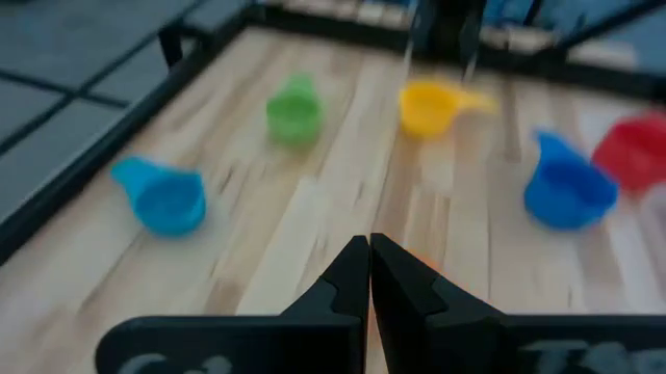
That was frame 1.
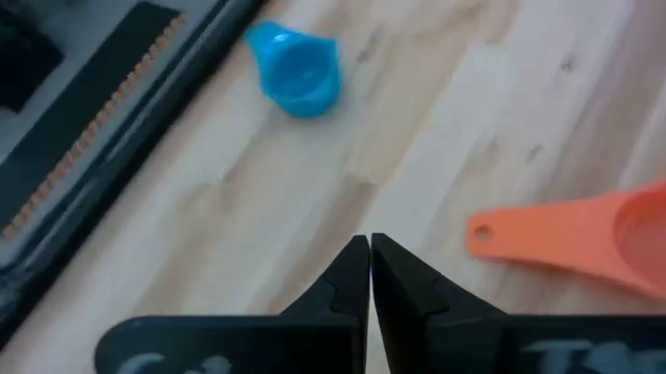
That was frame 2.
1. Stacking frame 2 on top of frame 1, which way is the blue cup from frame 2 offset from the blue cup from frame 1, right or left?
right
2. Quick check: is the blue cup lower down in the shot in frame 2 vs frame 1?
no
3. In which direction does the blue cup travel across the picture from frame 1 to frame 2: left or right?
right
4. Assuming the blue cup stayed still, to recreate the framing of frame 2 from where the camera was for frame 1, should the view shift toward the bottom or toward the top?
toward the bottom
